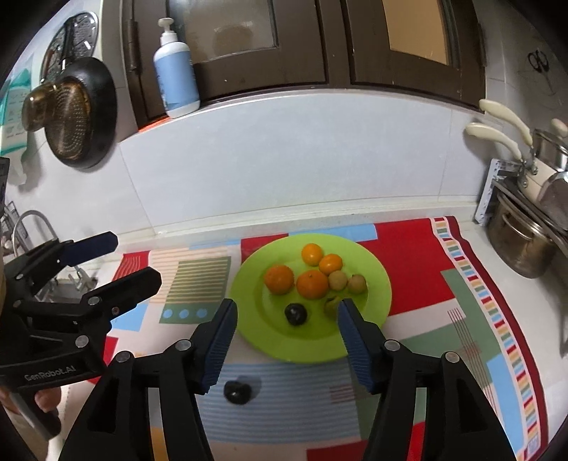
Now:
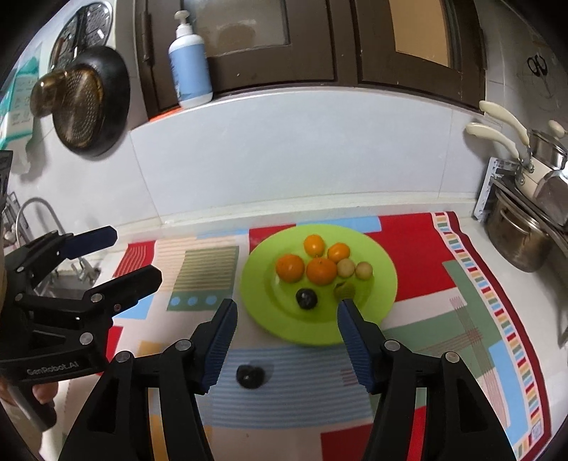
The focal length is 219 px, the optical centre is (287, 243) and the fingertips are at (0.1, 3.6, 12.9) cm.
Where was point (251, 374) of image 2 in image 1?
[238, 391]
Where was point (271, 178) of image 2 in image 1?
[261, 187]
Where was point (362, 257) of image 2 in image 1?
[355, 268]
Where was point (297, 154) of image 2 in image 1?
[288, 160]
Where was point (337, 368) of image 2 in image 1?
[326, 386]
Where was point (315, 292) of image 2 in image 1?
[305, 307]
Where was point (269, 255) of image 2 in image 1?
[261, 266]
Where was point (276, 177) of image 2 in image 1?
[267, 186]
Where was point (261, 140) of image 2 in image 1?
[251, 148]
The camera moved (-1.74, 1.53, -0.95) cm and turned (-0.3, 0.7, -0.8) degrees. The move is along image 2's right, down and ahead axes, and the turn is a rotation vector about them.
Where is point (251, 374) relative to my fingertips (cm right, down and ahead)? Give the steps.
In image 1: (238, 391)
Lens distortion: too large to triangulate
Depth ≈ 18.9 cm
Right of the camera ≈ -3.5 cm
Down from the camera ≈ 13.1 cm
Offset = (right, down, depth) − fingertips = (-3.5, 13.1, 18.9) − (0.1, 3.6, 12.9) = (-3.6, 9.5, 6.0) cm
Between the fingers? no
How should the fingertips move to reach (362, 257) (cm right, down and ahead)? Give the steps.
In image 1: (355, 268)
Lens distortion: small
Corrected for the turn = (355, 268) rotated by (0.3, -0.7, 0.8) degrees = (352, 268)
Parallax in y = 268 − 257 = 11 px
Pixels from centre = 268 − 243 = 25 px
Depth = (focal length × move down − pixels from centre × move ahead) / parallax = (219 × 1.53 − 25 × (-0.95)) / 11 = (335.07 − (-23.75)) / 11 = 358.82 / 11 = 32.6 cm
Right of the camera ≈ 11.7 cm
Down from the camera ≈ 2.1 cm
Offset = (right, down, depth) − fingertips = (11.7, 2.1, 32.6) − (0.1, 3.6, 12.9) = (11.6, -1.5, 19.7) cm
Between the fingers? no
